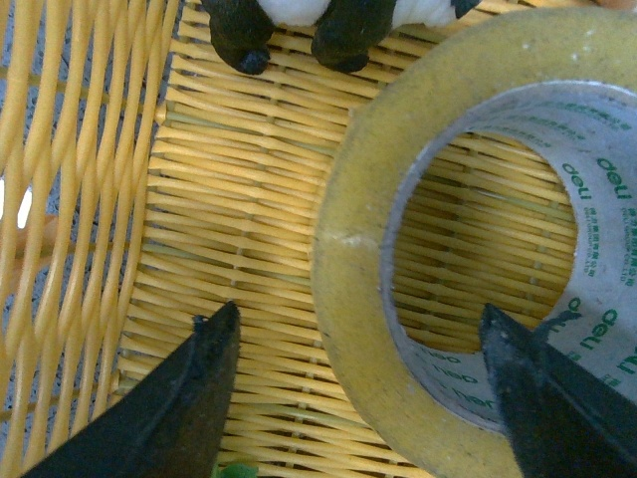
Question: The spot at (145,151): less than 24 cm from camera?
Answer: Yes

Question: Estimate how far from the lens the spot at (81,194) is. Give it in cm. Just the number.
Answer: 10.9

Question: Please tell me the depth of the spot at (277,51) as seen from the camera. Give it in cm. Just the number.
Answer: 12.6

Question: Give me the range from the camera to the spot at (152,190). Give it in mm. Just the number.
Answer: 129

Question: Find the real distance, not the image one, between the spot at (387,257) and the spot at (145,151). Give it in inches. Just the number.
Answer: 3.4

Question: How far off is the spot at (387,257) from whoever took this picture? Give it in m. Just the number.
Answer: 0.083

